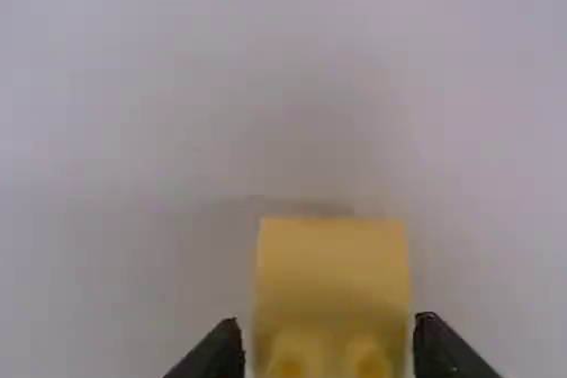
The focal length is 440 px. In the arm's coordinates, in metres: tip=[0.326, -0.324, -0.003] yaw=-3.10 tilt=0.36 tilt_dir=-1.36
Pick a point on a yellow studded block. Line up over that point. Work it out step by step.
Yellow studded block: pixel (332, 284)
Going straight down, the gripper lands at: (330, 340)
Error right in the image ≈ 0.001 m
Error up in the image ≈ 0.017 m
Image right, in the arm's axes = (cos(yaw), sin(yaw)) = (cos(-3.10), sin(-3.10)) = (-0.999, -0.042)
Image up, in the arm's axes = (-sin(yaw), cos(yaw)) = (0.042, -0.999)
Move = error right × image right + error up × image up = 0.001 × (-0.999, -0.042) + 0.017 × (0.042, -0.999) = (0.000, -0.017) m
Target = tip + move = (0.326, -0.324) + (0.000, -0.017) = (0.326, -0.341) m
Length of the move = √(0.000² + (-0.017)²) = 0.017 m
Lined up already (within 0.02 m)? 0.017 < 0.02, so yes
